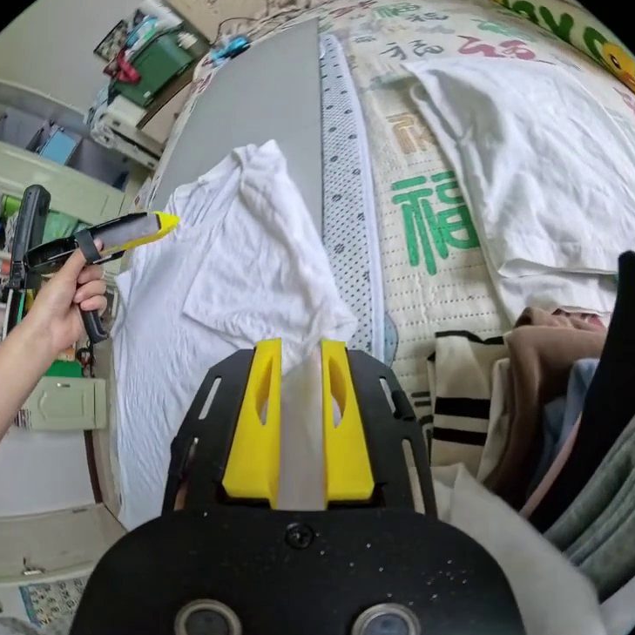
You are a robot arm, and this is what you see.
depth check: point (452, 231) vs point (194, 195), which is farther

point (194, 195)

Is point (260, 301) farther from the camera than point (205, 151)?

no

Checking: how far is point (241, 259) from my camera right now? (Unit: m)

0.259m

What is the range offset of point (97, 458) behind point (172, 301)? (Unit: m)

1.093m

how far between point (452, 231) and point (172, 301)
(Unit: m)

0.341m

